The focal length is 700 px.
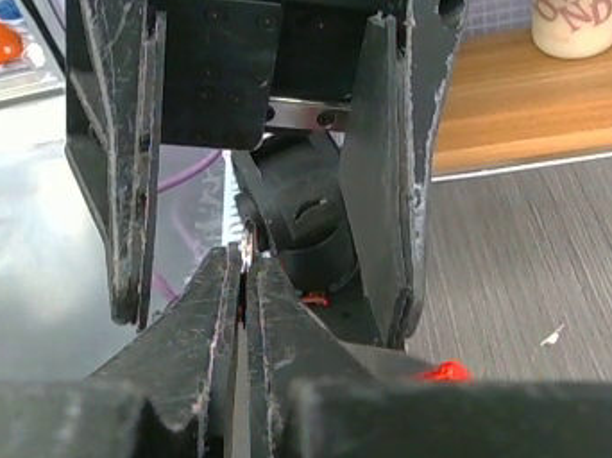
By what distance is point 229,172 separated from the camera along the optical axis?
2.209 feet

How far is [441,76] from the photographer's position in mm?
175

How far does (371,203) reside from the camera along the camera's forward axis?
0.189 meters

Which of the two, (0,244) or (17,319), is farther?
(0,244)

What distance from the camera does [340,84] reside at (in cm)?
21.4

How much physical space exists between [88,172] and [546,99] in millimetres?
527

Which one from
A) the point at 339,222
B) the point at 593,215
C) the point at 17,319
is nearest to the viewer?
the point at 339,222

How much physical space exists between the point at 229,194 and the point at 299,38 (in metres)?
0.459

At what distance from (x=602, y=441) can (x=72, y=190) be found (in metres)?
0.721

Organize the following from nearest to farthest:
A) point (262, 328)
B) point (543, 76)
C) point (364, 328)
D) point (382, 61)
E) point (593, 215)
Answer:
1. point (262, 328)
2. point (382, 61)
3. point (364, 328)
4. point (593, 215)
5. point (543, 76)

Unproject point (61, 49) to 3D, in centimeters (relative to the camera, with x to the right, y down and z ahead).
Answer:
(-26.3, -19.3, 72.5)

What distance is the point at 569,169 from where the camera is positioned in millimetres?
590

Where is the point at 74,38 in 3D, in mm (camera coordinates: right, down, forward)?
(-62, -51, 182)

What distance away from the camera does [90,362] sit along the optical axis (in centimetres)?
55.8

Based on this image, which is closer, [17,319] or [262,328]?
[262,328]

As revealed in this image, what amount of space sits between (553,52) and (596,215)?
18.8 centimetres

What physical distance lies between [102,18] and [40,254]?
54.6 centimetres

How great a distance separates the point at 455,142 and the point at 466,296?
15.5 cm

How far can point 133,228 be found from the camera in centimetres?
15.2

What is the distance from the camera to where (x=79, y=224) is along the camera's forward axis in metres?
0.671

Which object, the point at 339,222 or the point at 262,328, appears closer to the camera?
the point at 262,328

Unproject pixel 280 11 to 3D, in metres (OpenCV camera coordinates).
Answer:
(-0.007, -0.059, 0.187)

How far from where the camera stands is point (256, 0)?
182 mm
